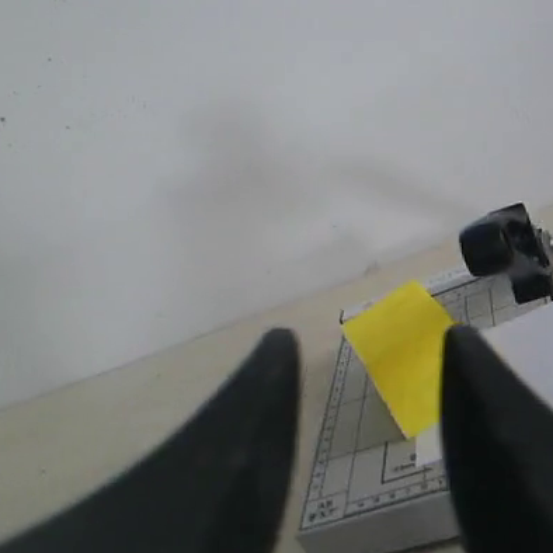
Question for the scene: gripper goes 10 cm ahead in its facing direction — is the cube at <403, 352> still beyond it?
yes

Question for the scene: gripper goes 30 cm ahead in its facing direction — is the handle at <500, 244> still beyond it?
no

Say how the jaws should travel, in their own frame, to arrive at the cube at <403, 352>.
The TCP reaches the cube at <403, 352> after a tool-frame translation of 0.9 in to the right, 6.6 in down and 10.1 in forward.

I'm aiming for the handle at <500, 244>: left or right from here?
For the handle at <500, 244>, it's right.

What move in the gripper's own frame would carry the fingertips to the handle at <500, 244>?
The gripper should go 2.0 in to the right, 1.5 in down and 5.3 in forward.

